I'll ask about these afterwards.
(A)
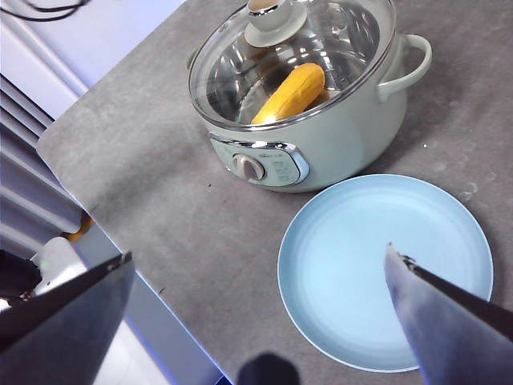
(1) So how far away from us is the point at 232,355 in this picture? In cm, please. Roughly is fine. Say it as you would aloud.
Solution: thirty-eight centimetres
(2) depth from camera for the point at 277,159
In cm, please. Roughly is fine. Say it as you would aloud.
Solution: thirty-eight centimetres
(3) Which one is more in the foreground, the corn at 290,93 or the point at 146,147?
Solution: the corn at 290,93
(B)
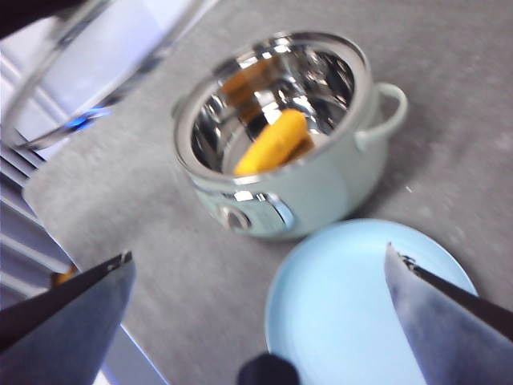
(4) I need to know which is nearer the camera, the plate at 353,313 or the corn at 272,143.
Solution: the plate
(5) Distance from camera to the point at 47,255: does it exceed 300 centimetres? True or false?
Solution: false
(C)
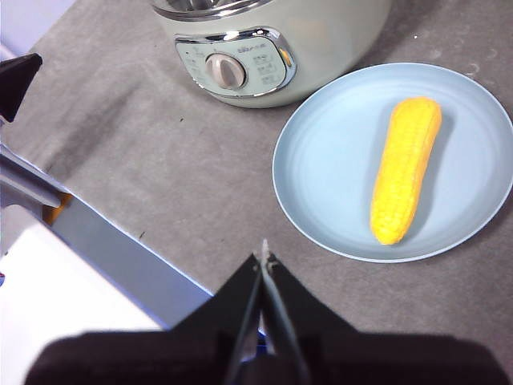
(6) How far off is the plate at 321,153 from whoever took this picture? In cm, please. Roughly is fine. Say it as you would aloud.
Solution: thirty-six centimetres
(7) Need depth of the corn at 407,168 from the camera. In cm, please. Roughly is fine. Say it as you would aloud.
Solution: twenty-nine centimetres
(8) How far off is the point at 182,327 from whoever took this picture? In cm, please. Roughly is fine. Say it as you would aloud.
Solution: eight centimetres
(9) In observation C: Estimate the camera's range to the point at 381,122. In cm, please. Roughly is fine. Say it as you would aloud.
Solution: thirty-five centimetres
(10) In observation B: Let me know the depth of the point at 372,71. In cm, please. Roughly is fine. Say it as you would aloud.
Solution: fifty-eight centimetres
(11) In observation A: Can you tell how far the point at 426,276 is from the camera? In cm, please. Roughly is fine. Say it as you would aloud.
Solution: eleven centimetres
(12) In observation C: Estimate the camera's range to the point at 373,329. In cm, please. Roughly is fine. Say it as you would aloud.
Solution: twenty-seven centimetres
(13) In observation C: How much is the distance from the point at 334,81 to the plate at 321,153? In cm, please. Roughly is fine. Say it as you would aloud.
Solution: seven centimetres
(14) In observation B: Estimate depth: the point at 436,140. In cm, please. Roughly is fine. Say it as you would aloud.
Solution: forty-six centimetres
